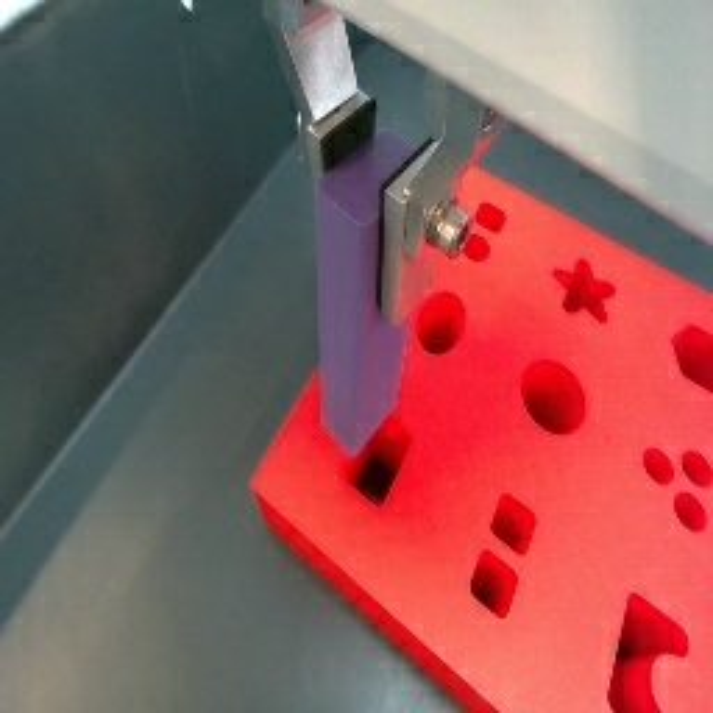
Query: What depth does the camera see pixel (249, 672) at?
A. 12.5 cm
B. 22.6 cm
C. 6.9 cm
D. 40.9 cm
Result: B.
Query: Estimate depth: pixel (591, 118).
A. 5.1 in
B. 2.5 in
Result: B.
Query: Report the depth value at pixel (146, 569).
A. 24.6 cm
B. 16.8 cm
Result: A.
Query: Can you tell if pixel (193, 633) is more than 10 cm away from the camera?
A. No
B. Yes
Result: B.
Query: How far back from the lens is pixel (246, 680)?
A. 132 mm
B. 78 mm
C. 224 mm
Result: C.
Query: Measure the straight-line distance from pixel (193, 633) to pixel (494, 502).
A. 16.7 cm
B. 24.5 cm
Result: A.
